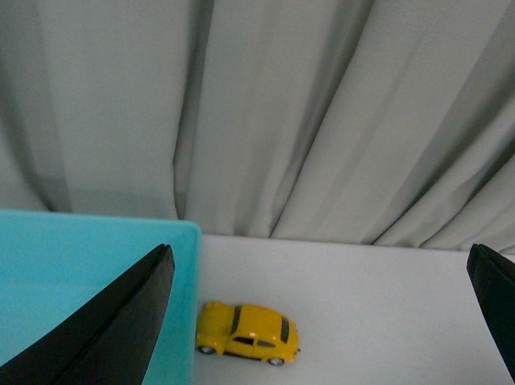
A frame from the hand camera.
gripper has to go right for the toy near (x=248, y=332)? no
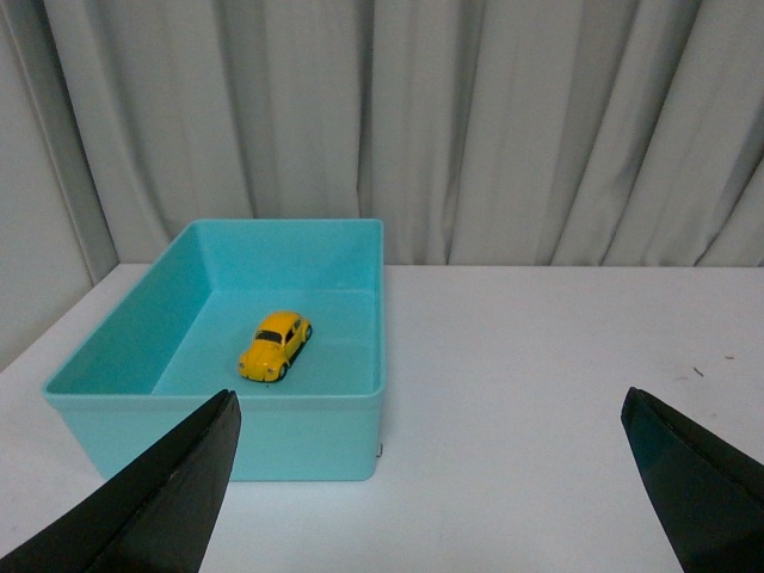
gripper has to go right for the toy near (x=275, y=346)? no
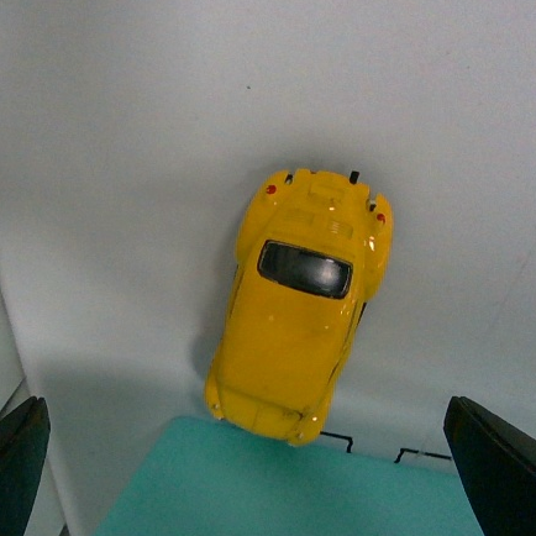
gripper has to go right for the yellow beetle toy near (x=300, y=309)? yes
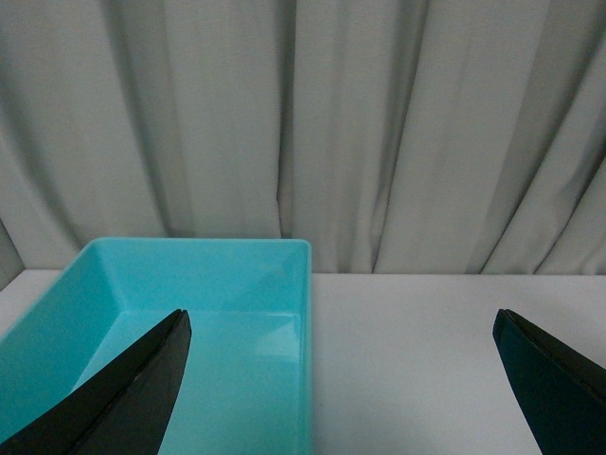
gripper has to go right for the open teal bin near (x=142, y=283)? no
